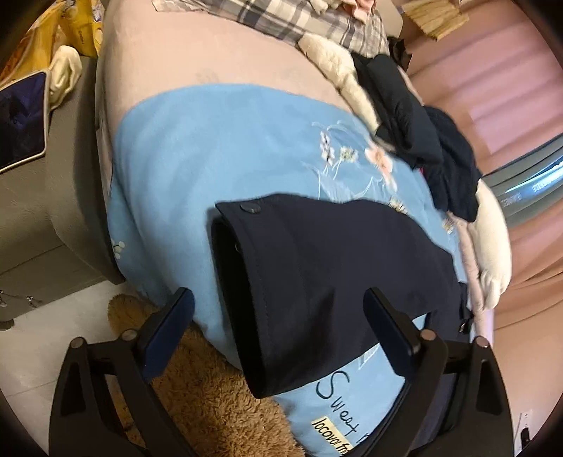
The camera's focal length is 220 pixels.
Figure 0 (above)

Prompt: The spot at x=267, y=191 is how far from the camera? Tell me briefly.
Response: Somewhere near 172 mm.

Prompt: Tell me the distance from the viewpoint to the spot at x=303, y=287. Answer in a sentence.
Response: The depth is 131 mm.

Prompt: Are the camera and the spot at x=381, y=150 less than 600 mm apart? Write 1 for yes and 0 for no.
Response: 1

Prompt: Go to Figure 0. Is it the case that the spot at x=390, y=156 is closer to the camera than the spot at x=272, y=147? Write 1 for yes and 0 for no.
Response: 0

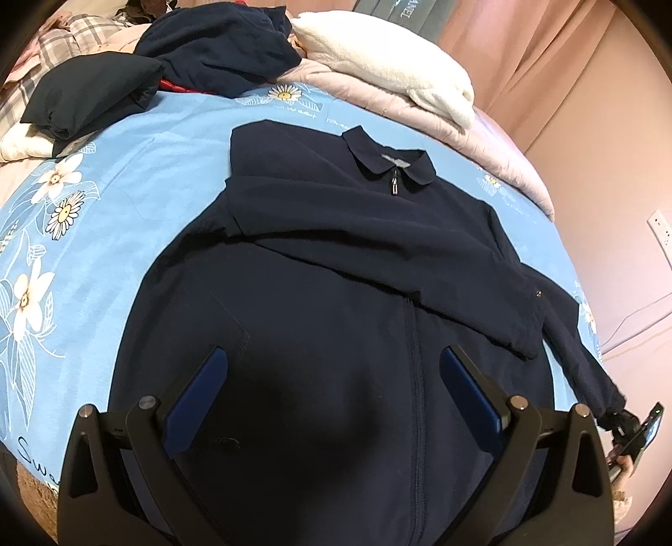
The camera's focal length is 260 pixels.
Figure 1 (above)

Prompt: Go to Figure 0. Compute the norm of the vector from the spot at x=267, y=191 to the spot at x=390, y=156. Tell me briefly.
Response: Estimated: 365 mm.

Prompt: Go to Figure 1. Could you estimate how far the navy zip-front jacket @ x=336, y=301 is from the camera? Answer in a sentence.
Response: I'd say 229 mm.

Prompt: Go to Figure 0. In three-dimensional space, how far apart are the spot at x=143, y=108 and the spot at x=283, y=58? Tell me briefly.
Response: About 299 mm apart.

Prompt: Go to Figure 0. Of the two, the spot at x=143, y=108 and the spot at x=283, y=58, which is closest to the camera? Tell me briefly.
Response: Going with the spot at x=143, y=108.

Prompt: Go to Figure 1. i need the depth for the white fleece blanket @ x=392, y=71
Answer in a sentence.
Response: I'd estimate 474 mm.

